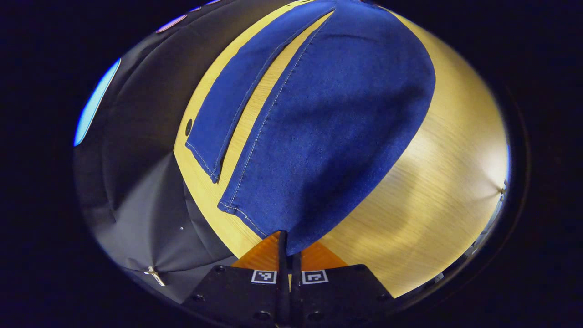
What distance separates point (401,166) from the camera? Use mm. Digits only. 90
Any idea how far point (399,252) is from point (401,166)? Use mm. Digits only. 89
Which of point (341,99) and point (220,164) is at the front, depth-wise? point (341,99)
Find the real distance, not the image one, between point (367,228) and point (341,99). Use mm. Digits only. 128
